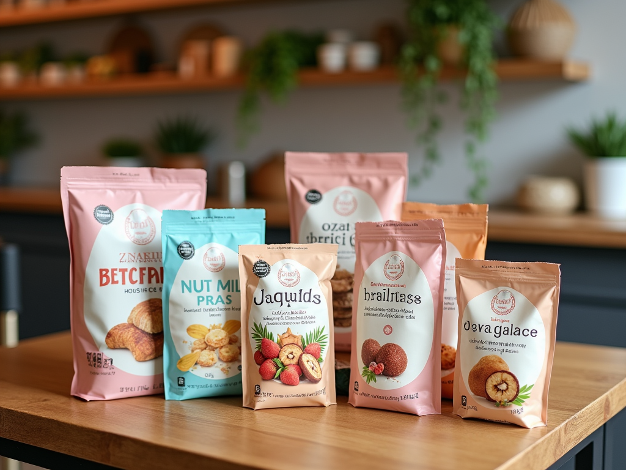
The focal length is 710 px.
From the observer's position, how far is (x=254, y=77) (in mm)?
2938

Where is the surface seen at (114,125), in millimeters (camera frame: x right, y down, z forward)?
(-1069, -586, 3840)

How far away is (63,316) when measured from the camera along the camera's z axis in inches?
130

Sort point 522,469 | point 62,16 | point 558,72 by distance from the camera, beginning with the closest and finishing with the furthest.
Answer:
point 522,469, point 558,72, point 62,16

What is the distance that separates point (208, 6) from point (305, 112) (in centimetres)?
71

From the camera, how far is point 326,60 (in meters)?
2.85

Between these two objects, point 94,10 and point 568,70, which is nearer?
point 568,70

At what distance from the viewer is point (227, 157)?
348 cm

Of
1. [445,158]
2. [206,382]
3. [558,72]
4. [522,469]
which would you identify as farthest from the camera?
[445,158]

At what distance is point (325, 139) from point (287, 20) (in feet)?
1.88

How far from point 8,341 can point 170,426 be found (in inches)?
32.7

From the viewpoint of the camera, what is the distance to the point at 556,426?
0.76m

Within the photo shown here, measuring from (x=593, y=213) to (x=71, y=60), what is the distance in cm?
271

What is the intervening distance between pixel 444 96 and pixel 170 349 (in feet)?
7.09

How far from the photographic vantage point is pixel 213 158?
3.53 m

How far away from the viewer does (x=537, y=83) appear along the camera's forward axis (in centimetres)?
271

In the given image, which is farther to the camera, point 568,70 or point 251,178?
point 251,178

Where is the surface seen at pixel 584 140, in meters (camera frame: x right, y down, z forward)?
(0.96, -0.33, 2.52)

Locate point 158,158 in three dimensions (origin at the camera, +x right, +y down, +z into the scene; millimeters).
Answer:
(-798, -393, 3693)

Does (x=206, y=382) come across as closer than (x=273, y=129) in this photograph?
Yes

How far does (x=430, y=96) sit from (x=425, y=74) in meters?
0.27

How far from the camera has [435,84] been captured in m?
2.89

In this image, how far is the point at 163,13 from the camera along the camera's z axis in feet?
11.8
